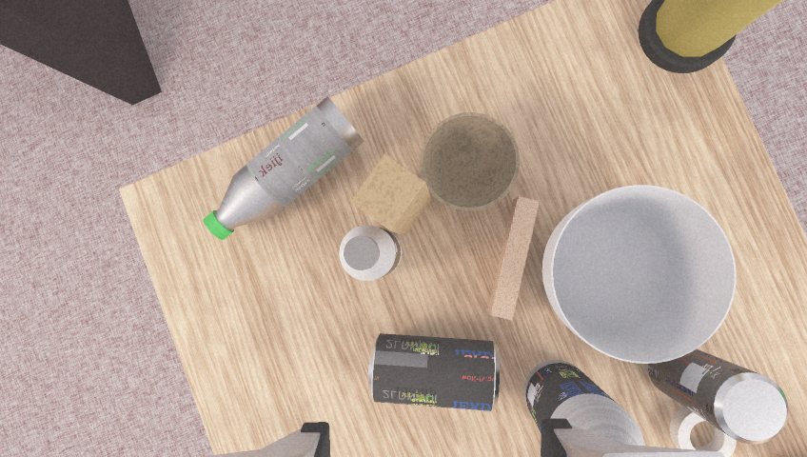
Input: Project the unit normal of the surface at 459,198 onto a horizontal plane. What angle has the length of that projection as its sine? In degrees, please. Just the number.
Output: 56
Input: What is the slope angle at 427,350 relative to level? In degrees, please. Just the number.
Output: 47
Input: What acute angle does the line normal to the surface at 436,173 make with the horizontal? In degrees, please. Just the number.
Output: 36
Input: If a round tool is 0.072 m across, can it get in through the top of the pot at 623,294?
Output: yes
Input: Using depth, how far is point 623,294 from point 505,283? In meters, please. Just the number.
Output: 0.127
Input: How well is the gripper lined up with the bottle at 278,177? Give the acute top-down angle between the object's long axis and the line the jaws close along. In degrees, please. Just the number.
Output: 38
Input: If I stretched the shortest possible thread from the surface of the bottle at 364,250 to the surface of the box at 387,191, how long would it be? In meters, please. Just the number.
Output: 0.006
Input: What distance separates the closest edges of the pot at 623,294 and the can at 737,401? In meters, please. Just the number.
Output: 0.018
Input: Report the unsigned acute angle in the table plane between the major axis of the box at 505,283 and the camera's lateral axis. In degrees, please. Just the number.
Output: 77
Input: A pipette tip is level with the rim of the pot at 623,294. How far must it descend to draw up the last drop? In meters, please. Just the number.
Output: 0.093
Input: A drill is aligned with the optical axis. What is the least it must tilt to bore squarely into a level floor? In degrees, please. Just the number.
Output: 6
